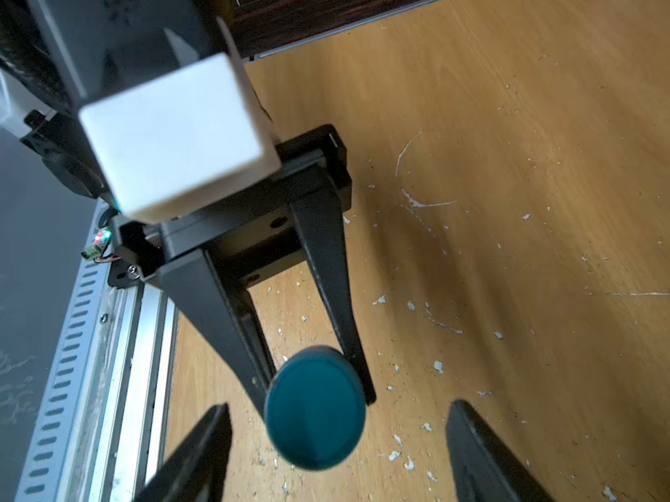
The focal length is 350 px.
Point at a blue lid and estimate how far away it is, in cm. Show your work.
Position in the image: (314, 404)
Edge pixels: (271, 440), (359, 379)
Size in pixels = √((359 − 271)² + (440 − 379)²) = 107 px
True size ≈ 3.2 cm
Distance from the camera = focal length × true size / size in pixels = 350 × 3.2 / 107 = 10.5 cm
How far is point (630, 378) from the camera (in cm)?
23.9
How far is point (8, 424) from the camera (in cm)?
33.3
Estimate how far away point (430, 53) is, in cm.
45.8
